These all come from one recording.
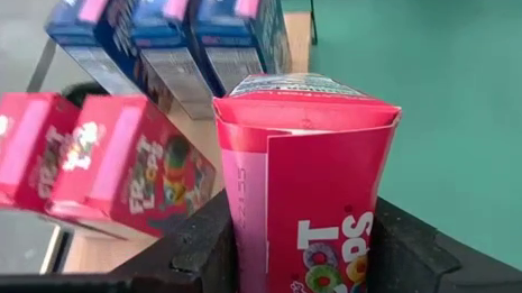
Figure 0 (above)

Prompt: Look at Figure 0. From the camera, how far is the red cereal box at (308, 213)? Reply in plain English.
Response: It's roughly 7.6 centimetres from the lens.

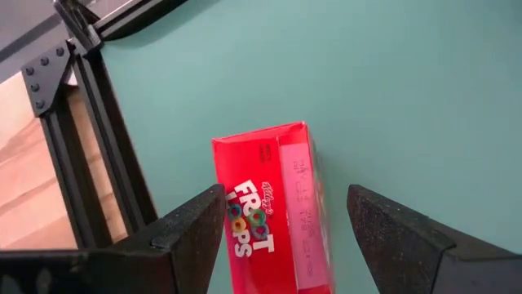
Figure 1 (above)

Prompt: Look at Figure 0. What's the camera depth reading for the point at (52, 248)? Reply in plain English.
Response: About 35.1 centimetres from the camera.

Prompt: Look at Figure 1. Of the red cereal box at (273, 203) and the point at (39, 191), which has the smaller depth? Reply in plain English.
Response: The red cereal box at (273, 203) is nearer.

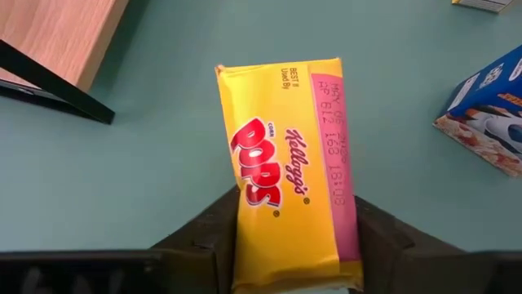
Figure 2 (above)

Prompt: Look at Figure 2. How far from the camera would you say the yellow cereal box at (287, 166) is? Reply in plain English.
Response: About 7.8 centimetres from the camera.

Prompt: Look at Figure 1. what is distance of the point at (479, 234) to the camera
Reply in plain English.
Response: I'd estimate 19.5 centimetres.

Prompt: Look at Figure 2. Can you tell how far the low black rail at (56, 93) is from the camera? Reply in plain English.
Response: About 14.8 centimetres from the camera.

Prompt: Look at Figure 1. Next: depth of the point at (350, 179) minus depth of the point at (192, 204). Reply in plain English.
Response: By about 13.3 centimetres.

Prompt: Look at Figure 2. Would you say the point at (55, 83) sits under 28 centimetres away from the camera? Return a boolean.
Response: true

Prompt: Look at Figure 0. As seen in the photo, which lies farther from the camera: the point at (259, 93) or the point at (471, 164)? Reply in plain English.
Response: The point at (471, 164) sits farther back.

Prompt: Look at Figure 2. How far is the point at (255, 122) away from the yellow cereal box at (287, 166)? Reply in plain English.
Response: Around 1.6 centimetres.

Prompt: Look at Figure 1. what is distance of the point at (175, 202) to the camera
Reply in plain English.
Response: Looks like 24.0 centimetres.

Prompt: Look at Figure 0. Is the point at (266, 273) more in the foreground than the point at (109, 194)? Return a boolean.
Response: true

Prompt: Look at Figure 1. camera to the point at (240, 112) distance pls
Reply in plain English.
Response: About 24.1 centimetres.

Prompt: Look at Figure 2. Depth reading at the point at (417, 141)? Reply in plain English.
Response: Estimated at 20.7 centimetres.

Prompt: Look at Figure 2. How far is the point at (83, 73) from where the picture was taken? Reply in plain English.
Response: I'd say 16.7 centimetres.

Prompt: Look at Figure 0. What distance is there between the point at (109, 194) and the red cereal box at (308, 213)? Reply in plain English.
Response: I get 14.2 centimetres.

